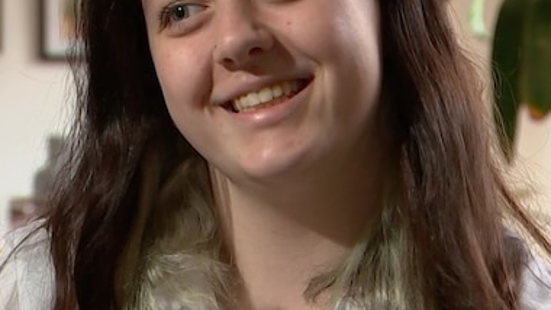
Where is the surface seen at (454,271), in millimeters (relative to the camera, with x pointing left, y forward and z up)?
(-145, 1202, -95)

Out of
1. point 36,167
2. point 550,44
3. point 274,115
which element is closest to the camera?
point 274,115

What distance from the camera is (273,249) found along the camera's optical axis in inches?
50.2

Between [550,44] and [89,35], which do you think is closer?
[89,35]

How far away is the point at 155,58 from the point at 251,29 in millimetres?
118

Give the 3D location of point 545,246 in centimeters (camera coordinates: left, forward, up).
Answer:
(-25, 136, -8)

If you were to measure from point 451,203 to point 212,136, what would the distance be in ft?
0.68

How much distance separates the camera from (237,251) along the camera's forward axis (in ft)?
4.29

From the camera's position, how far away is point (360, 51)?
3.88 feet

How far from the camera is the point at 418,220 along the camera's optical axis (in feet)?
4.02

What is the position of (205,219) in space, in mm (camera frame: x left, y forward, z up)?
(64, 1330, -59)

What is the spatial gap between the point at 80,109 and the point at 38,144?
2.78m

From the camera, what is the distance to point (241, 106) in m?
1.17

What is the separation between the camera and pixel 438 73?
126 cm

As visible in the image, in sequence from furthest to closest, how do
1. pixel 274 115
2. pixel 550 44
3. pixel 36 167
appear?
pixel 36 167 → pixel 550 44 → pixel 274 115

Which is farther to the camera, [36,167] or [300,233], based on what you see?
[36,167]

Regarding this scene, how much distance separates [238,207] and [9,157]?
117 inches

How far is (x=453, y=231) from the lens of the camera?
1.21 metres

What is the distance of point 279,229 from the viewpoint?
1264 millimetres

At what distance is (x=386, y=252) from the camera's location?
1245 millimetres

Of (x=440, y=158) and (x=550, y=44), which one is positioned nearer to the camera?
(x=440, y=158)

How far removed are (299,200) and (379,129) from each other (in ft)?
0.32

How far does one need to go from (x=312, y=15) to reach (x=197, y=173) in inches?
10.2
